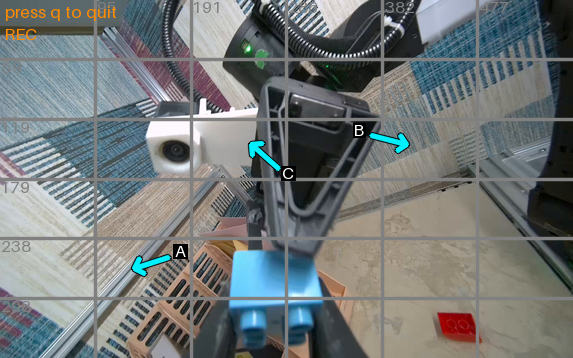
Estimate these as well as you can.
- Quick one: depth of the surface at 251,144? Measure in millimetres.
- The camera is 149 mm from the surface at 251,144.
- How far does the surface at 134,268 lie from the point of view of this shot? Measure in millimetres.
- Around 482 mm.
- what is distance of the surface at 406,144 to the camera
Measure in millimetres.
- The surface at 406,144 sits about 583 mm away.
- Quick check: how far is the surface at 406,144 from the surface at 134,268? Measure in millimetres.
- Just about 784 mm.
